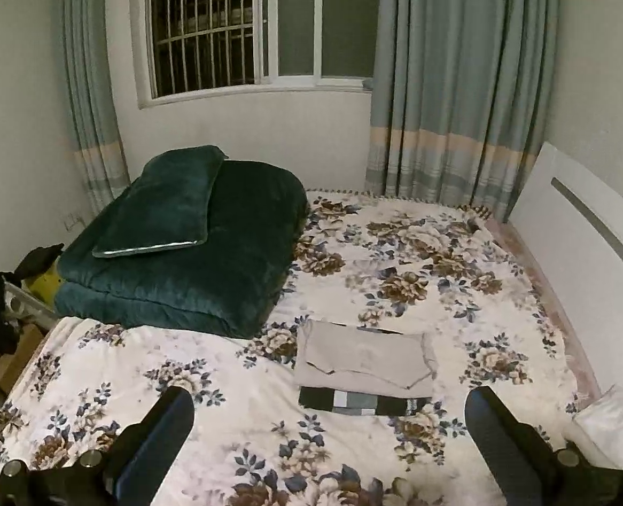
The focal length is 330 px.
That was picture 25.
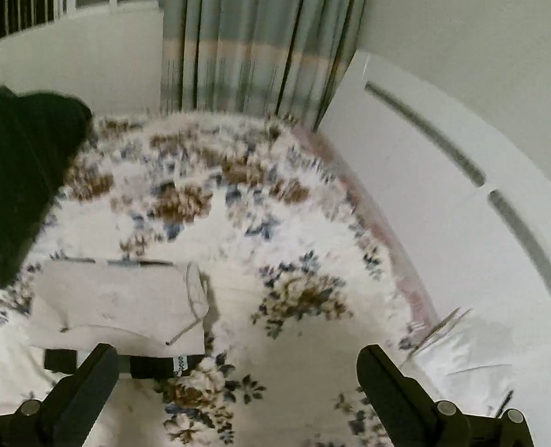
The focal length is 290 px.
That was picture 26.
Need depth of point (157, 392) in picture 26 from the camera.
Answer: ~38.4 centimeters
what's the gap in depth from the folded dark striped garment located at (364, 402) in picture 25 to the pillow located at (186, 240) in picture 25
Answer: ~24.8 centimeters
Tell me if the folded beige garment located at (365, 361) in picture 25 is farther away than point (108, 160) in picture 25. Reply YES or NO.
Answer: NO
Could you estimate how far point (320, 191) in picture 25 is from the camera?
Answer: ~151.3 centimeters
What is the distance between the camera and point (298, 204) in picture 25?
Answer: ~123.2 centimeters
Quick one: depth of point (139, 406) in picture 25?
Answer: ~65.4 centimeters
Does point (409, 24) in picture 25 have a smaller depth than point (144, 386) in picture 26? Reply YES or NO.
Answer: NO
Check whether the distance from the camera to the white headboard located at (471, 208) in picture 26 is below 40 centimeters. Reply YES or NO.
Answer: NO
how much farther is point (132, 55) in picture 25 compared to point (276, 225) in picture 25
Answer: ~39.8 centimeters
